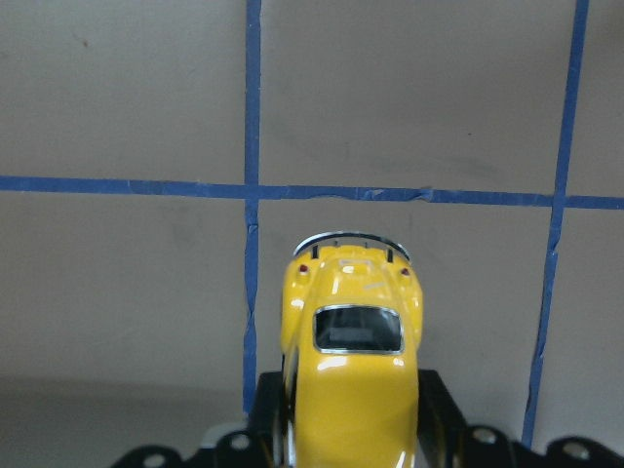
viewer distance to the spot at pixel (476, 326) (cm)	36.5
range to the spot at pixel (51, 198) (cm)	31.1
the spot at pixel (51, 198) / the spot at pixel (476, 326) distance (cm)	33.3
camera range to the spot at pixel (343, 22) (cm)	31.2
the spot at pixel (190, 382) depth (cm)	34.6
